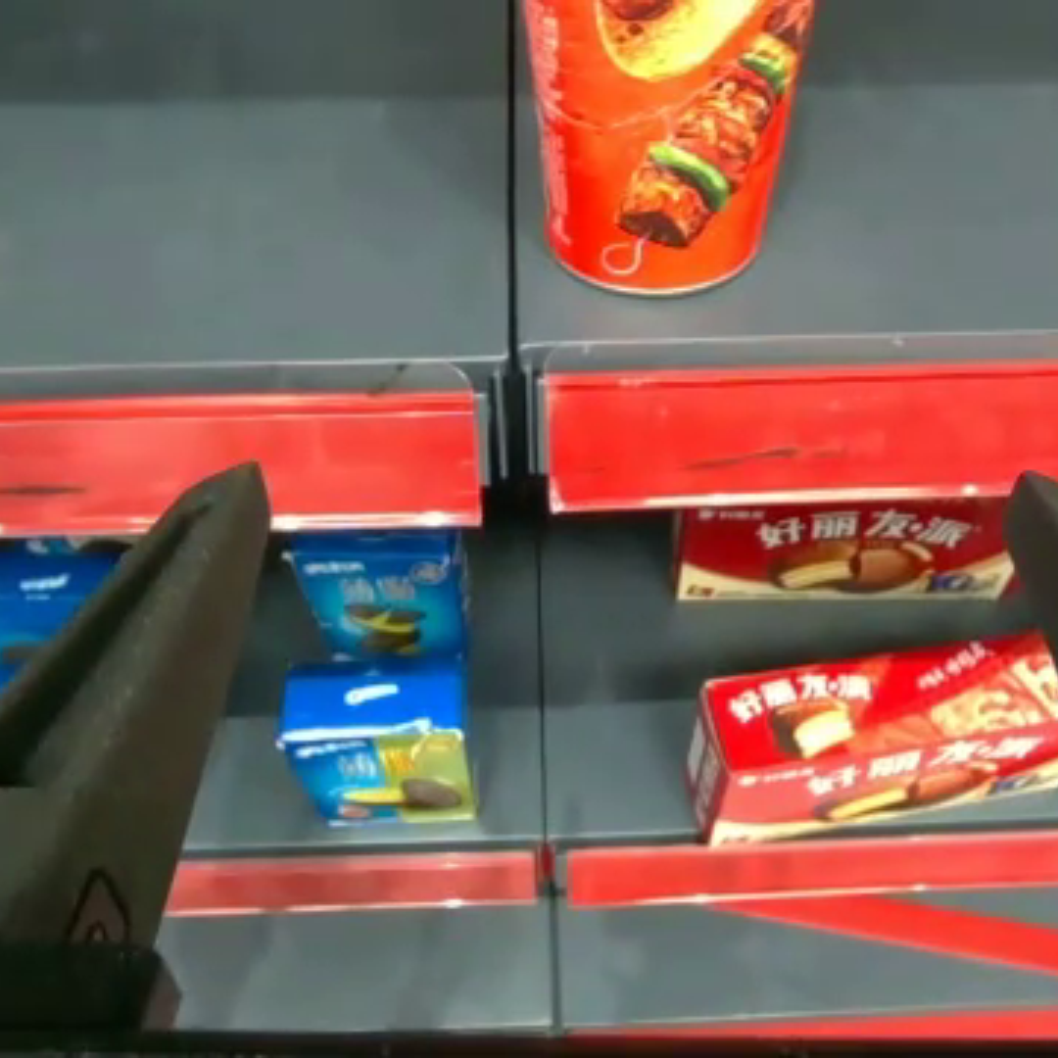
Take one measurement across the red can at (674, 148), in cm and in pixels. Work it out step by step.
True size ≈ 6.7 cm
Opposite edges: (542, 148), (780, 148)
Size in the image = 780 - 542 = 238 px
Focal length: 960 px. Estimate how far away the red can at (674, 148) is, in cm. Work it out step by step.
Distance from the camera = focal length · true size / size in the image = 960 · 6.7 / 238 = 27.0 cm
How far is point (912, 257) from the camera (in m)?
0.306
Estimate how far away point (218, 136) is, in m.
0.339
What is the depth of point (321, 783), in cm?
54.3
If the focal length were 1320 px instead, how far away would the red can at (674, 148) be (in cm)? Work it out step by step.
Distance from the camera = focal length · true size / size in the image = 1320 · 6.7 / 238 = 37.2 cm
